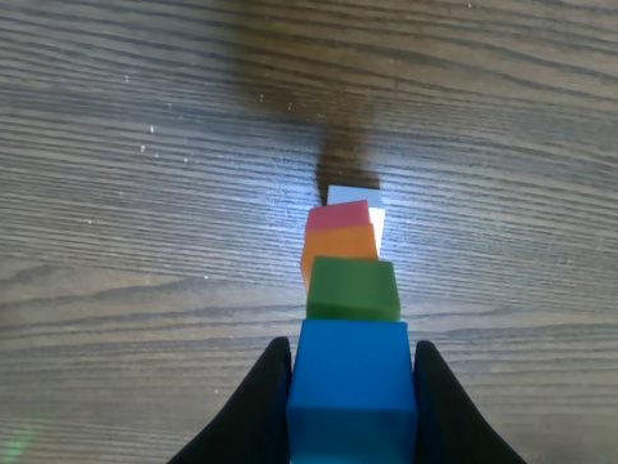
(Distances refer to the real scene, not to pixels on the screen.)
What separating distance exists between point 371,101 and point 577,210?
11.9 centimetres

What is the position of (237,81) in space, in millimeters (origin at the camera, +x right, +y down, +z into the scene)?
(-31, -67, 192)

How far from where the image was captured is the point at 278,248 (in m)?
0.22

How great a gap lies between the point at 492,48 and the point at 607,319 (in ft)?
0.55

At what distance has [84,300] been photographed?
0.24m

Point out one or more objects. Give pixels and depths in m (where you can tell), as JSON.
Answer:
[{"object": "red cube", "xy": [327, 215], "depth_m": 0.168}, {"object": "worktop", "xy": [89, 193], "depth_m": 0.219}, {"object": "green cube", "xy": [353, 289]}, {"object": "pale cube", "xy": [354, 197]}, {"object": "blue cube", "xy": [350, 386], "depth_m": 0.082}, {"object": "orange cube", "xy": [337, 245]}]

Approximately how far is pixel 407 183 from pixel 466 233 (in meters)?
0.04

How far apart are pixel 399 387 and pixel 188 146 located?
16.1 centimetres

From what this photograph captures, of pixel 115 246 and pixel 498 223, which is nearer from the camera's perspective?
pixel 498 223

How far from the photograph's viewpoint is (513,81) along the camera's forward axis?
7.15 inches

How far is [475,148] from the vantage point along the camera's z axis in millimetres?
195

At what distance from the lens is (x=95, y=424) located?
28.7 centimetres

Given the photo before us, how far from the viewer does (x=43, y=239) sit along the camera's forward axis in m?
0.23

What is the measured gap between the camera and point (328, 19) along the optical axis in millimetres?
179

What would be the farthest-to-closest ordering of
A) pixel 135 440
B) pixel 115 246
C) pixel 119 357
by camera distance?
pixel 135 440, pixel 119 357, pixel 115 246

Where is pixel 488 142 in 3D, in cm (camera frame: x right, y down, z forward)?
(8.5, -4.2, 19.3)

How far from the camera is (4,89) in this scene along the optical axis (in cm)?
20.1

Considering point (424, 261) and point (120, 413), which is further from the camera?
point (120, 413)
